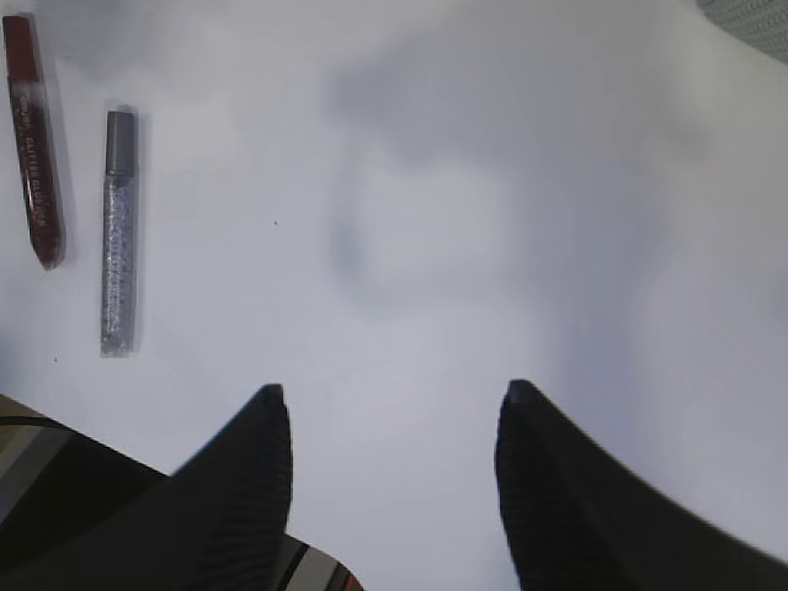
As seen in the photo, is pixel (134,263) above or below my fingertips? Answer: above
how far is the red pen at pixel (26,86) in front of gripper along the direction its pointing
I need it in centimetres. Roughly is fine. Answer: 23
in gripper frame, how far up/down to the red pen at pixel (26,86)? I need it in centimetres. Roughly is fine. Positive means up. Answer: 3
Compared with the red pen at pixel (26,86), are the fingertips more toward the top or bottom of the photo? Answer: bottom
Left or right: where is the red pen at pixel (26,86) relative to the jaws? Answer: left
